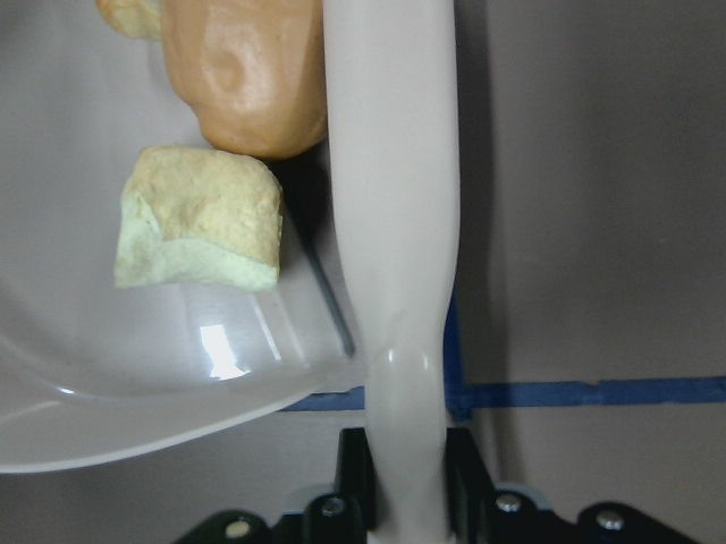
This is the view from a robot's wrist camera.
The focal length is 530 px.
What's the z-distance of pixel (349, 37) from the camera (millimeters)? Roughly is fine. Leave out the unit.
146

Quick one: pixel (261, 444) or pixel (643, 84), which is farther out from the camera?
pixel (261, 444)

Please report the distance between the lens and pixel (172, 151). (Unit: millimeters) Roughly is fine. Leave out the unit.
191

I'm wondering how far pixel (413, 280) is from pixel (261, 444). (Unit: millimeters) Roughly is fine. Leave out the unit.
126

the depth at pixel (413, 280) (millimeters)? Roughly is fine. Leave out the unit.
145

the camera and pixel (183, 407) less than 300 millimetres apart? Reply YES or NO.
YES

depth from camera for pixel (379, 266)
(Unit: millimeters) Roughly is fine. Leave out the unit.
145

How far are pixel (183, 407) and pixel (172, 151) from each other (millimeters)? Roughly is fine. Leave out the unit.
97

